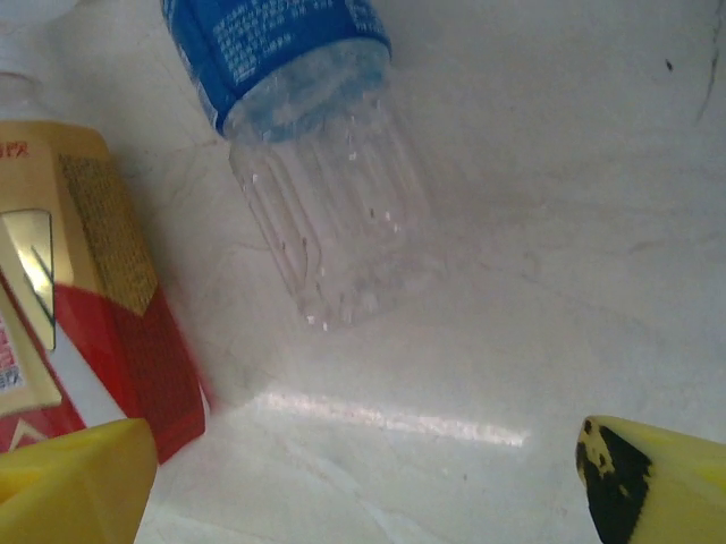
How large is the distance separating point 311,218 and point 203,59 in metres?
0.076

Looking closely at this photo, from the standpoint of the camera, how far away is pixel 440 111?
0.168 meters

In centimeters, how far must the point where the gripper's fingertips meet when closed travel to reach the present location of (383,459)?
11.0

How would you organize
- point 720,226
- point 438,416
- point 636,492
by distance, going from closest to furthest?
point 636,492 → point 720,226 → point 438,416

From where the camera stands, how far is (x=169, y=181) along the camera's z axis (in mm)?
203

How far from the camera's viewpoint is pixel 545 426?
0.567 feet

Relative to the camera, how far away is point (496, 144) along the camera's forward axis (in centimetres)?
16.5

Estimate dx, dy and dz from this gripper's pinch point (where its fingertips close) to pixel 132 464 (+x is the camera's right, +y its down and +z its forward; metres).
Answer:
(-0.045, 0.002, -0.008)

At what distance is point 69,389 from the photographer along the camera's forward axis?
15.2 cm

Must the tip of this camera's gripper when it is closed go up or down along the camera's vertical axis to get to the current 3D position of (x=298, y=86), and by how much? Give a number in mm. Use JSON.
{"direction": "up", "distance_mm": 90}

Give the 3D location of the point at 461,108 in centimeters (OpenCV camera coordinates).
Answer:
(3.9, -6.2, 16.6)

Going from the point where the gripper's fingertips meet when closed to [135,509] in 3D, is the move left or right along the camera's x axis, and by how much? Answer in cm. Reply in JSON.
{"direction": "left", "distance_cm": 4.5}

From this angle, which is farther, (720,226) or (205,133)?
(205,133)

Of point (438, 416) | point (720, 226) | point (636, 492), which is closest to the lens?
point (636, 492)

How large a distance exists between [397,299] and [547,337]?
0.193ft

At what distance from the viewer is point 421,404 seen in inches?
7.28

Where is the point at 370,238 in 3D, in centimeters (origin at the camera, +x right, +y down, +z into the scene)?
(0.5, -1.4, 18.2)

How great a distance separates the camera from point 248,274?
0.199m

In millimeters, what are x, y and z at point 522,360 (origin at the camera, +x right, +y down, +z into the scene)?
(64, 34, 172)

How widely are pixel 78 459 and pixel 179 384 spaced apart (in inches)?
4.61

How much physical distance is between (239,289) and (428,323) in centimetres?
8.5

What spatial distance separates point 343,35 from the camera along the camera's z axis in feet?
0.390

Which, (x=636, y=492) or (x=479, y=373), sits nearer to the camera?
(x=636, y=492)

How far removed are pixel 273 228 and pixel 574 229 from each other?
11.9cm

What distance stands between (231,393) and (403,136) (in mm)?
139

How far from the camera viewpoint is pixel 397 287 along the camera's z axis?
181 mm

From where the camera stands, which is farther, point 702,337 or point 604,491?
point 702,337
